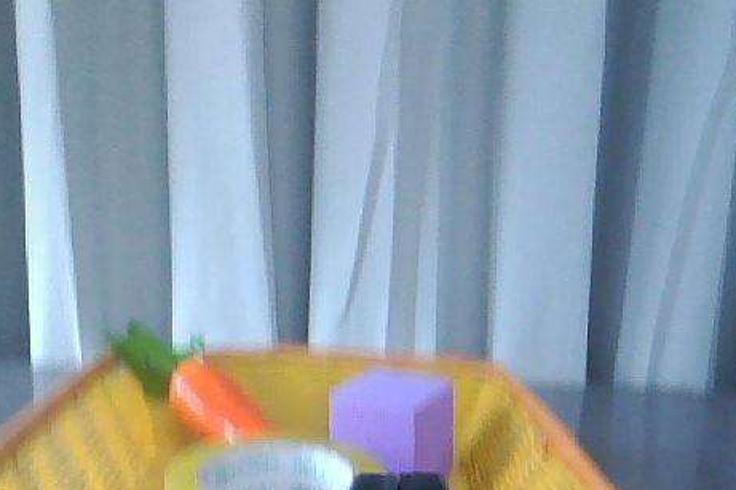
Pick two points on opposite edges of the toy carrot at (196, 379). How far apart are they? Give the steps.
Real size ≈ 3.5 cm
Opposite edges: (171, 403), (212, 365)
Apparent size = sqrt((212 - 171)^2 + (403 - 365)^2) = 56 px
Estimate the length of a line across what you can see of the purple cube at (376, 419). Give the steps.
Real size ≈ 7.9 cm
Opposite edges: (331, 417), (452, 425)
Apparent size = sqrt((452 - 331)^2 + (425 - 417)^2) = 121 px
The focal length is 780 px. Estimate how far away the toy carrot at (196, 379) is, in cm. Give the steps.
Depth = focal length * real size / apparent size = 780 * 3.5 / 56 = 48.8 cm
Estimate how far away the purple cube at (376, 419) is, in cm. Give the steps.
Depth = focal length * real size / apparent size = 780 * 7.9 / 121 = 50.9 cm
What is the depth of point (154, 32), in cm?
69.3
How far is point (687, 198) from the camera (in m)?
0.730
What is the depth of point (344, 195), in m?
0.727
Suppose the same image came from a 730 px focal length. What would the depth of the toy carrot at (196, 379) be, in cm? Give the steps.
Depth = focal length * real size / apparent size = 730 * 3.5 / 56 = 45.6 cm
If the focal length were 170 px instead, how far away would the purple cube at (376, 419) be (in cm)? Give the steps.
Depth = focal length * real size / apparent size = 170 * 7.9 / 121 = 11.1 cm
